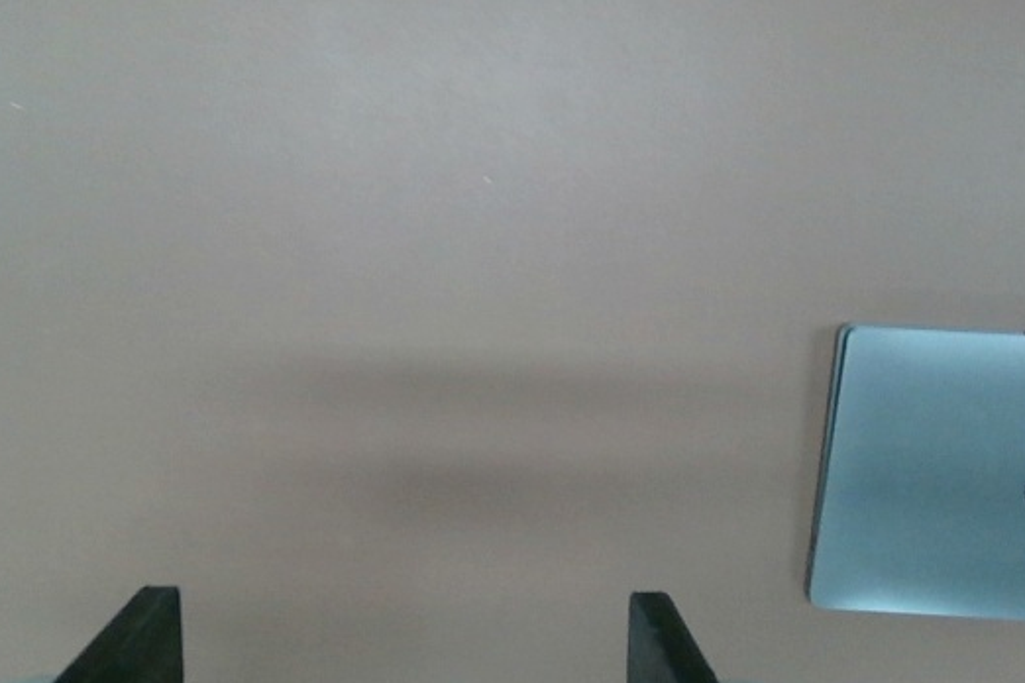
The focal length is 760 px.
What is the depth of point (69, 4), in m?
0.508
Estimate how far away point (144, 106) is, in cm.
51.7
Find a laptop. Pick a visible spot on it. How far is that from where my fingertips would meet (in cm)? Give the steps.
Where the fingertips would meet: at (408, 606), depth ≈ 16.4 cm
Laptop: at (945, 511), depth ≈ 53.7 cm
Forward = object depth − fingertip depth = 53.7 − 16.4 = 37.3 cm
Right of the fingertips ≈ 35.9 cm
Down from the fingertips ≈ 7.5 cm
Total distance = √(forward² + right² + down²) = √(37.3² + 35.9² + 7.5²) = 52.3 cm
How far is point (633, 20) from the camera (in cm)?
50.0
